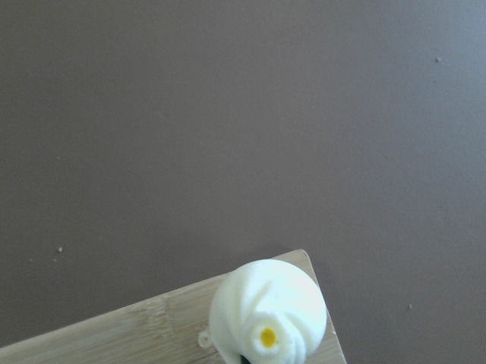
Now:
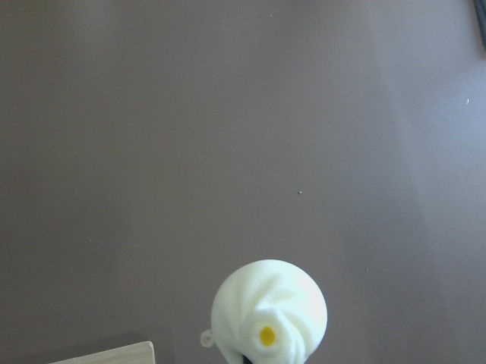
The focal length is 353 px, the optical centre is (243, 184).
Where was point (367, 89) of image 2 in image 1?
out of view
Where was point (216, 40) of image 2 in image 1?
out of view
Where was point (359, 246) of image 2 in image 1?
out of view
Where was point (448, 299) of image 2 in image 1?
out of view
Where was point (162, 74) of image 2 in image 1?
out of view
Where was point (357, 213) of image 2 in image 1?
out of view
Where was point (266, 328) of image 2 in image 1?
moved
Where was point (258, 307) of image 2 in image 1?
moved
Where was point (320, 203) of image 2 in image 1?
[474, 82]
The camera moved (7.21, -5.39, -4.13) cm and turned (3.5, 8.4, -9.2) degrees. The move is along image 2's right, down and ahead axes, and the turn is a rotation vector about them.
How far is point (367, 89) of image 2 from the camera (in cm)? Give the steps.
Same point in image 1: out of view, so can't triangulate
Depth by eye ≈ 40.2 cm
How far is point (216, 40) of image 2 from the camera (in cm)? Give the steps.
Same point in image 1: out of view, so can't triangulate
Depth by eye ≈ 35.2 cm
